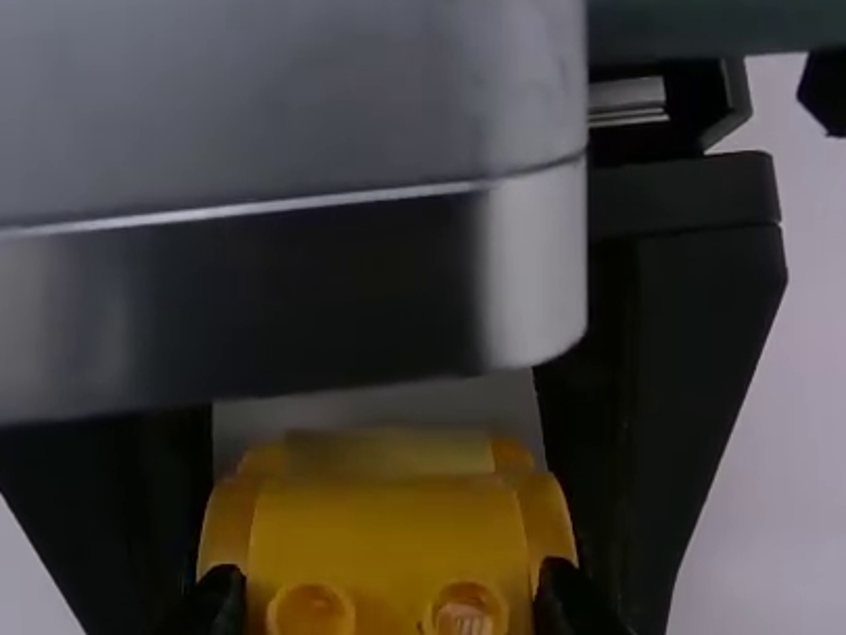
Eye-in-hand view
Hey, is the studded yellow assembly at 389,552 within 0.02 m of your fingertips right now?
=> yes
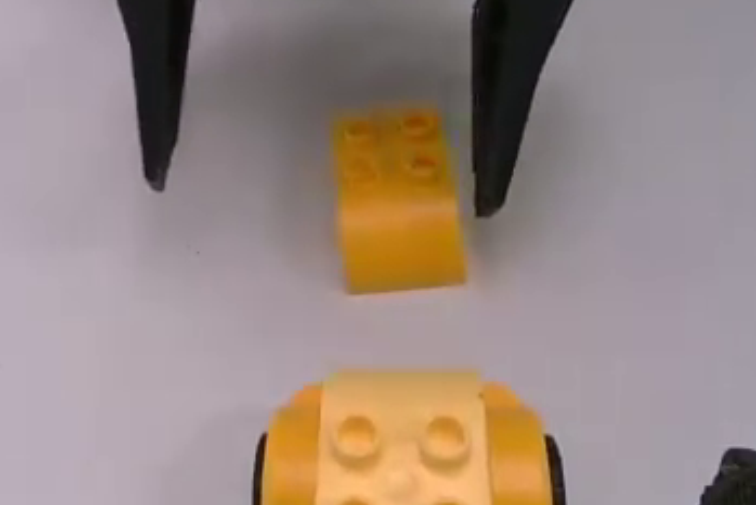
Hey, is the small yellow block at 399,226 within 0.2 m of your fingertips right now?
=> yes
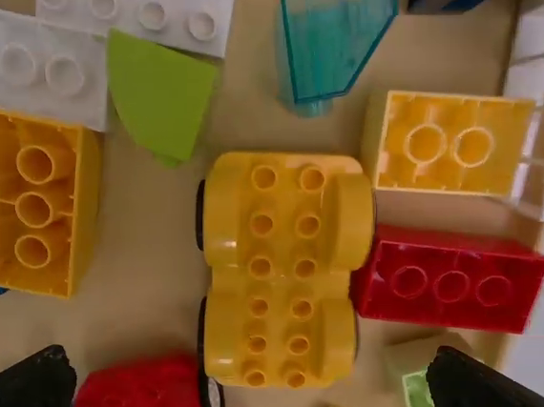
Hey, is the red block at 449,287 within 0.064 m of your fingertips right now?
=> no
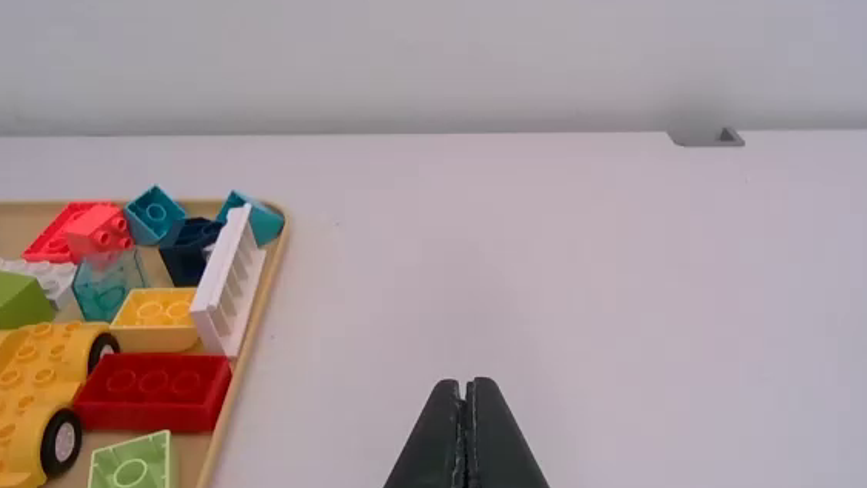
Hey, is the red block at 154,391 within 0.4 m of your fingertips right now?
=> yes
